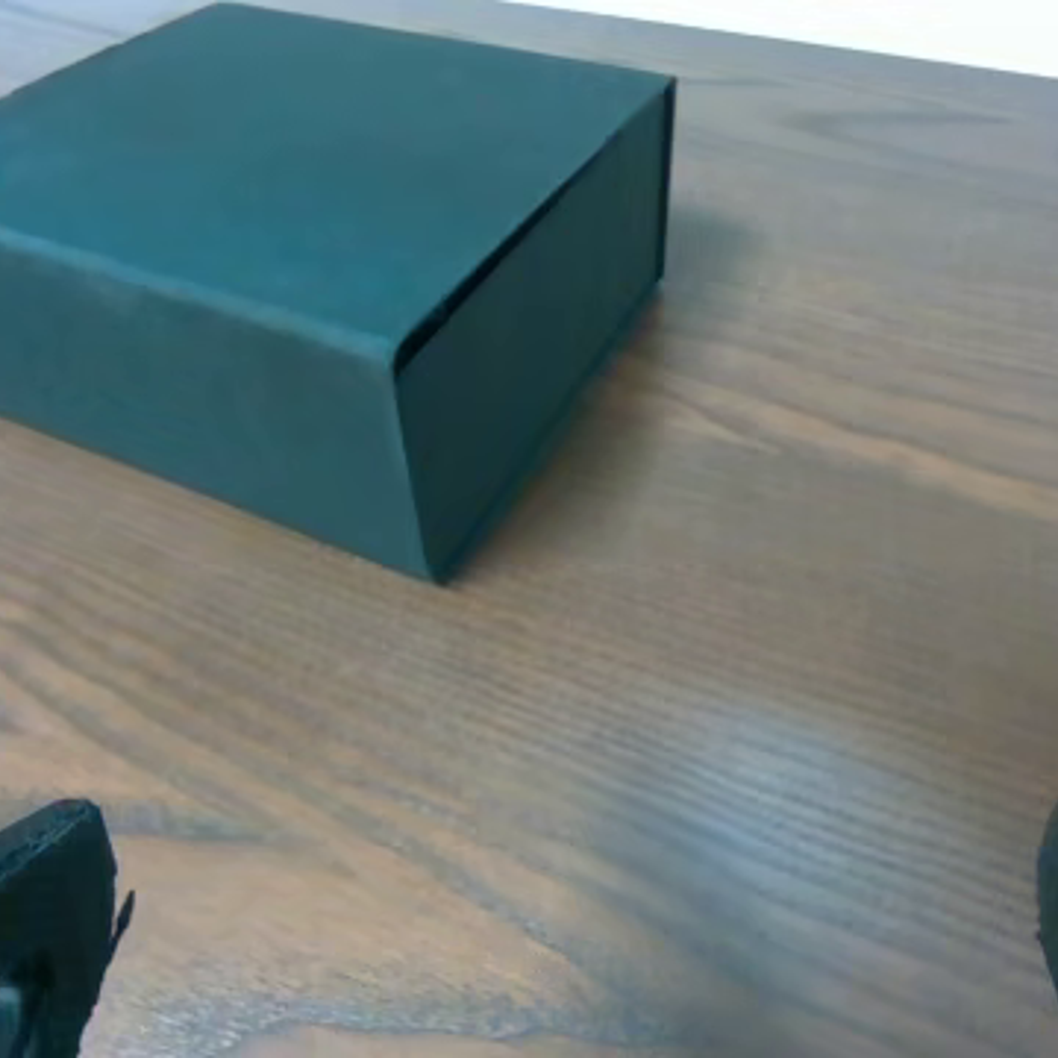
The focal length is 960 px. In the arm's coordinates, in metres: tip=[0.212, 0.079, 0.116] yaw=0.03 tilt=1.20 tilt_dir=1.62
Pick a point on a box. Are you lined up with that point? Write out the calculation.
Box: at (265, 254)
Spot straight below the gripper: below the picture
Error right in the picture ≈ -0.079 m
Error up in the picture ≈ 0.177 m
Picture right, in the arm's axes = (cos(yaw), sin(yaw)) = (cos(0.03), sin(0.03)) = (1.000, 0.030)
Picture up, in the arm's axes = (-sin(yaw), cos(yaw)) = (-0.030, 1.000)
Move = error right × picture right + error up × picture up = -0.079 × (1.000, 0.030) + 0.177 × (-0.030, 1.000) = (-0.084, 0.175) m
New position = tip + move = (0.212, 0.079) + (-0.084, 0.175) = (0.128, 0.254) m
Distance to move = √((-0.084)² + 0.175²) = 0.194 m
Lined up (within 0.02 m)? 0.194 ≥ 0.02, so no
